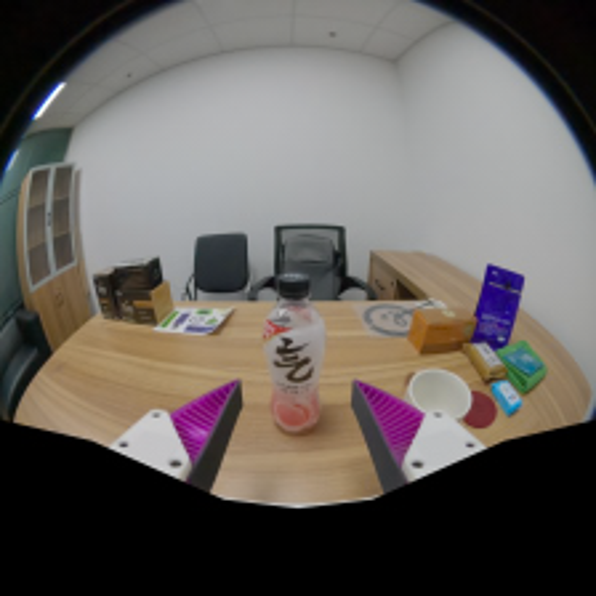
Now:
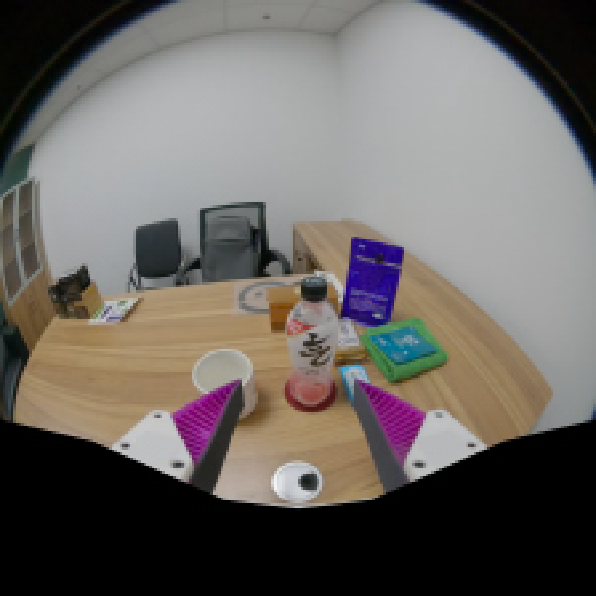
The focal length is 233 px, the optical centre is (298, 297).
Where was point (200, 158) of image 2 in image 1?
[272, 173]
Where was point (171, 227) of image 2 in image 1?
[240, 241]
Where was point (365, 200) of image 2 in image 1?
[439, 233]
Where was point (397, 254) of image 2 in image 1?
[519, 282]
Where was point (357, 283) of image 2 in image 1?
[487, 308]
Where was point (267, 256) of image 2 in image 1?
[345, 282]
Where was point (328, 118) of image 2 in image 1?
[398, 147]
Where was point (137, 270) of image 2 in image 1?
[193, 282]
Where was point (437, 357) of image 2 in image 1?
[544, 370]
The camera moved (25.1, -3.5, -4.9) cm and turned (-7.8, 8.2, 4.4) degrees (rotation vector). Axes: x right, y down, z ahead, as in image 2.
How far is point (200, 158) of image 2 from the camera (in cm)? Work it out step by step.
Same point in image 1: (272, 173)
Lens distortion: too large to triangulate
Depth ≈ 135.6 cm
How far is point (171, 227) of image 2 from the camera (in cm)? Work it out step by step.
Same point in image 1: (240, 241)
Lens distortion: too large to triangulate
Depth ≈ 134.3 cm
